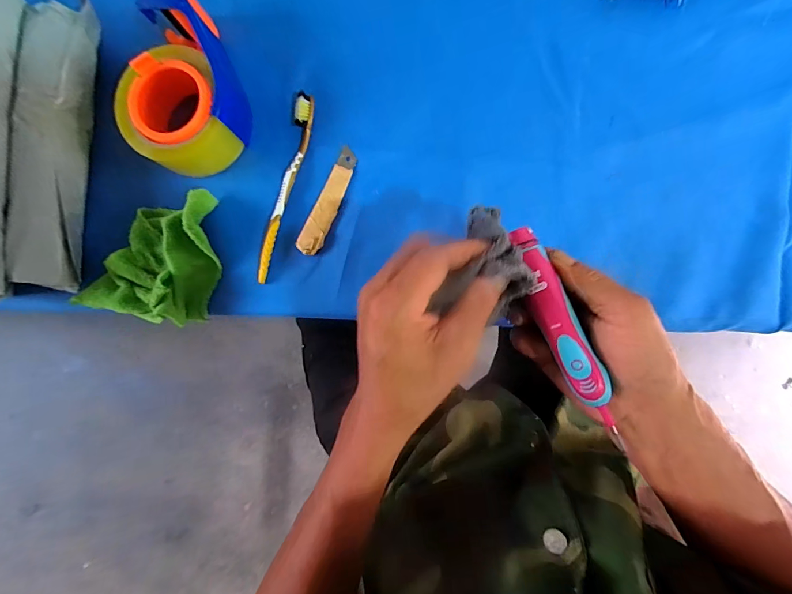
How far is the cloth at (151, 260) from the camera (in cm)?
35.4
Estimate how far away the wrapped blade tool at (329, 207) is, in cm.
35.8
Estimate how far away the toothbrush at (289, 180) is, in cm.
35.7
